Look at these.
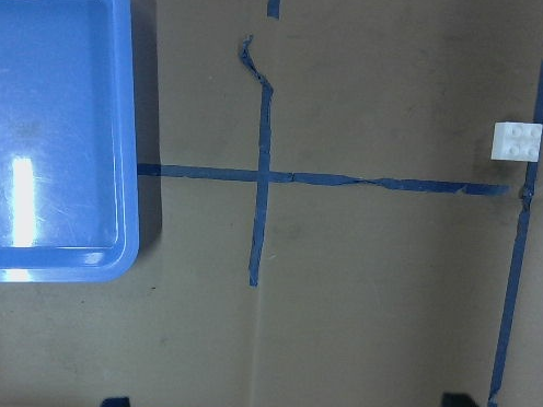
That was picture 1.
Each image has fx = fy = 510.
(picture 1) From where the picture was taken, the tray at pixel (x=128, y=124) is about 41.0 centimeters away.
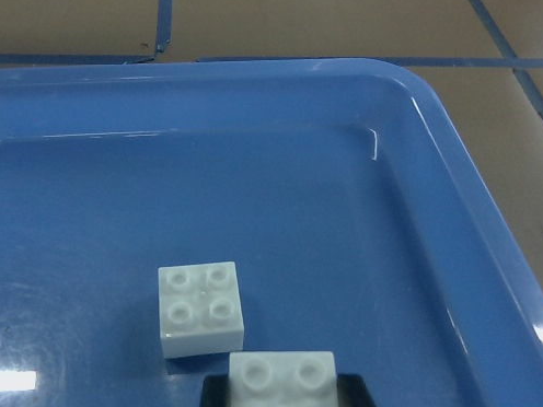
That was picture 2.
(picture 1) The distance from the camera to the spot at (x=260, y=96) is 44.2 centimeters.
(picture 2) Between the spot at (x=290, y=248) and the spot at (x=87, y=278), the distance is 9.4 centimeters.
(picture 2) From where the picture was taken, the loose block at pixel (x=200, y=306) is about 19.5 centimeters away.
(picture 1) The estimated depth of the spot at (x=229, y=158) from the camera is 44.8 centimeters.
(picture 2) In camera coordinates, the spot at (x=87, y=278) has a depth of 22.2 centimeters.
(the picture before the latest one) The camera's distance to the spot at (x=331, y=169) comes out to 45.3 centimeters.
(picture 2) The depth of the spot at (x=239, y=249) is 23.8 centimeters.
